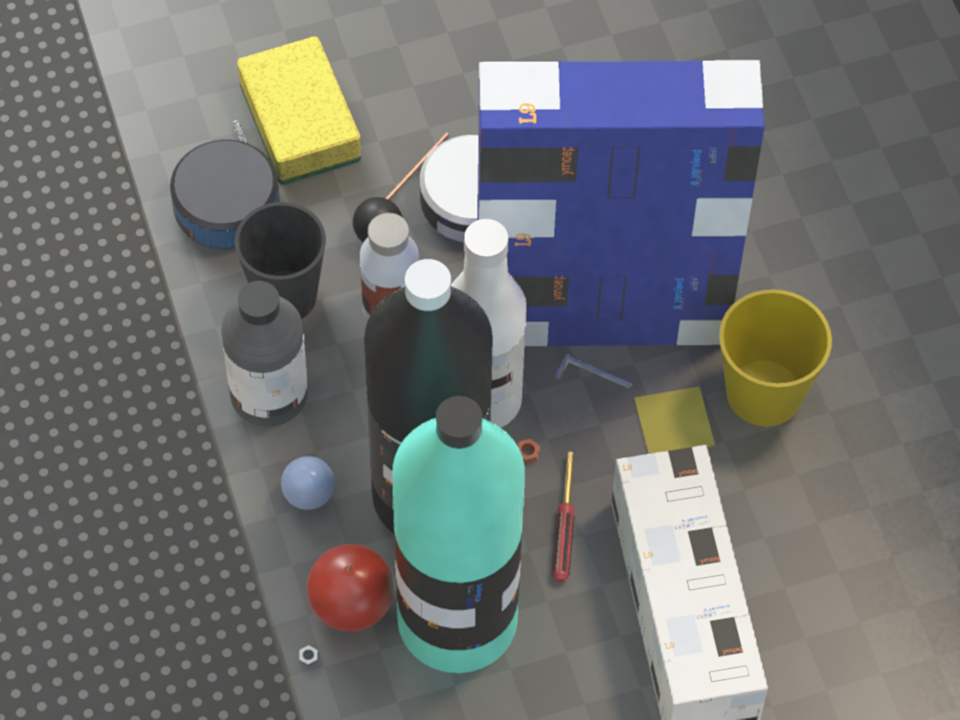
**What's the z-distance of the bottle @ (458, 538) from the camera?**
6.2 ft

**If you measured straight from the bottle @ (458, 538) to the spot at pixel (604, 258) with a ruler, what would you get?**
1.0 ft

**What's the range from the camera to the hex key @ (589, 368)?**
7.2 ft

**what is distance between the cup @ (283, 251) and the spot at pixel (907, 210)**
1.6 ft

